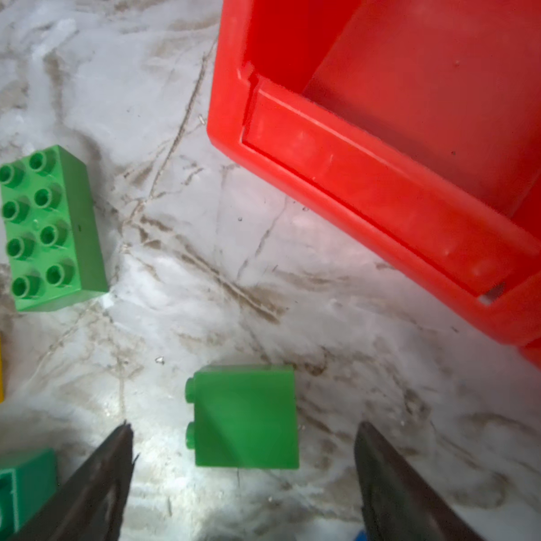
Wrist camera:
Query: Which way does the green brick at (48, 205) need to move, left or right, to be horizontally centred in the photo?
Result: right
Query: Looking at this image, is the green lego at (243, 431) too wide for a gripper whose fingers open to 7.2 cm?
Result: No
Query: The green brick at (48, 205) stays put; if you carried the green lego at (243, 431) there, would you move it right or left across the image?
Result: left
